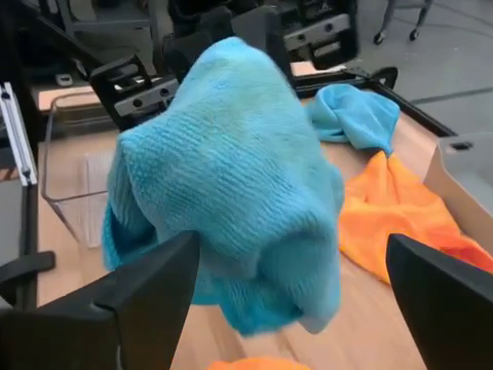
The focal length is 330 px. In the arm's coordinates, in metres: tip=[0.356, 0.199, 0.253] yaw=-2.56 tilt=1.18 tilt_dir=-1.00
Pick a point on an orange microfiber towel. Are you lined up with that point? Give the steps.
Orange microfiber towel: pixel (410, 211)
Where the gripper would land if it went straight down: (290, 287)
Offset right in the image ≈ 0.192 m
Offset up in the image ≈ 0.241 m
Image right, in the arm's axes = (cos(yaw), sin(yaw)) = (cos(-2.56), sin(-2.56)) = (-0.836, -0.549)
Image up, in the arm's axes = (-sin(yaw), cos(yaw)) = (0.549, -0.836)
Move = offset right × image right + offset up × image up = 0.192 × (-0.836, -0.549) + 0.241 × (0.549, -0.836) = (-0.028, -0.307) m
Goal = tip + move = (0.356, 0.199) + (-0.028, -0.307) = (0.328, -0.108) m
Length of the move = √((-0.028)² + (-0.307)²) = 0.308 m
Lined up (within 0.02 m)? 0.308 ≥ 0.02, so no
